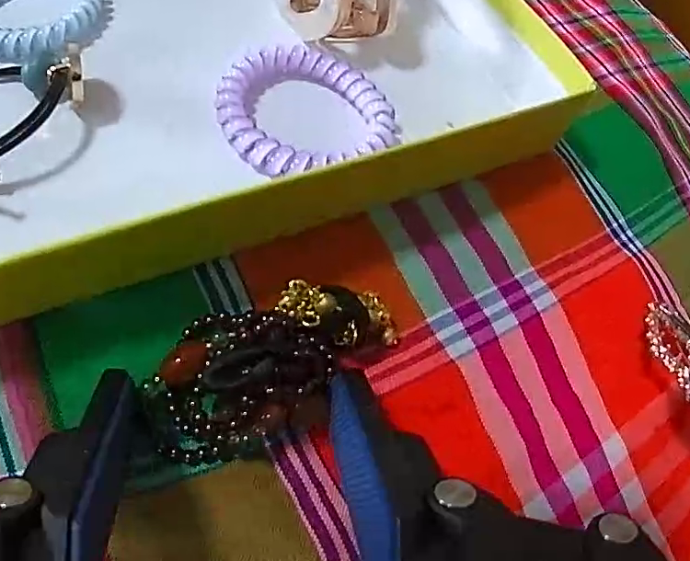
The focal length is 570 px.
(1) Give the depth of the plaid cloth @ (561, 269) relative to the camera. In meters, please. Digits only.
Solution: 0.170
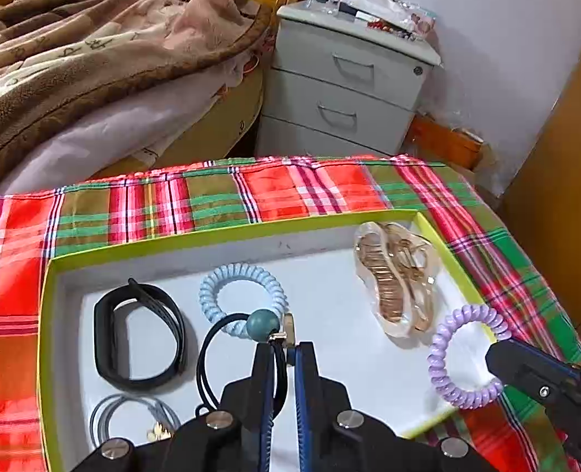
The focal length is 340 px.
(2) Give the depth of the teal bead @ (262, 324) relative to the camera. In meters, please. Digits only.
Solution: 0.127
